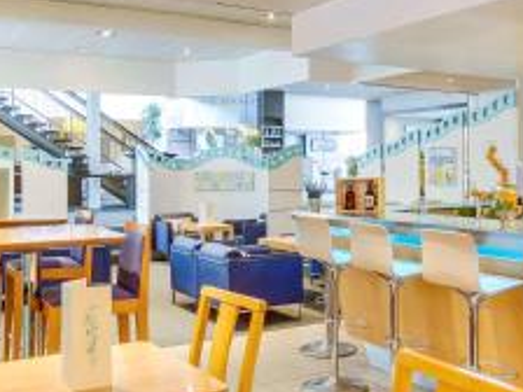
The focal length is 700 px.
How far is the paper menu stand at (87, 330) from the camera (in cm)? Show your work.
Edges: (84, 281), (84, 391)
Real size ≈ 33.4 cm
Size in the image = 391 - 281 = 110 px
Depth = focal length × real size / size in the image = 700 × 33.4 / 110 = 212.5 cm
